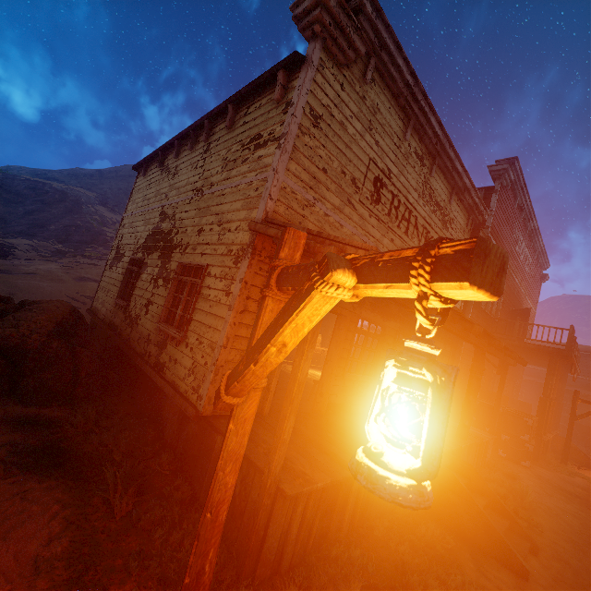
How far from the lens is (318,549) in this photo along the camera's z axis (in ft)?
12.2

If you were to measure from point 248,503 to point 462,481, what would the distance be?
4.70 metres

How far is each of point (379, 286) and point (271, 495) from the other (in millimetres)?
3009

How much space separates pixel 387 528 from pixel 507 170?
14855 mm

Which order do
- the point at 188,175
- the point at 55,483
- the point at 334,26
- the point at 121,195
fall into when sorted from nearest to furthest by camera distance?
the point at 55,483, the point at 334,26, the point at 188,175, the point at 121,195

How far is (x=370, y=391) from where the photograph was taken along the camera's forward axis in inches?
308

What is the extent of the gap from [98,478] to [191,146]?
7.86 meters

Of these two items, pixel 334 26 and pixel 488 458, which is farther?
pixel 488 458

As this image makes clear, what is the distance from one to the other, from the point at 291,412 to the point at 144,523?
220cm

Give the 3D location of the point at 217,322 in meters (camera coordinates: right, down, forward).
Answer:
(-1.30, 0.45, 4.91)

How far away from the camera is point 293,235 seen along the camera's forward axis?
216cm

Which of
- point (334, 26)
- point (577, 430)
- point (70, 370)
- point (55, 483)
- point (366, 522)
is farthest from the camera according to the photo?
point (577, 430)

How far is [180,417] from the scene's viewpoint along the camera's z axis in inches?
202

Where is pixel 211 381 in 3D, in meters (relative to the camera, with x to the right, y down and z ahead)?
(-1.29, 1.33, 4.55)

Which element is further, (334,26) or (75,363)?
(75,363)

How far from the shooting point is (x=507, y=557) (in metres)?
4.61

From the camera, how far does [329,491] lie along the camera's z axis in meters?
3.73

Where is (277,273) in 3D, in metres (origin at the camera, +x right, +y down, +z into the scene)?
(-0.13, -0.15, 2.06)

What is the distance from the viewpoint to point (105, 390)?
273 inches

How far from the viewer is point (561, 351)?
498 inches

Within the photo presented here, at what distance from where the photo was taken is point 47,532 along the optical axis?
3.01m

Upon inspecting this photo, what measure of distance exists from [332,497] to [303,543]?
0.62m
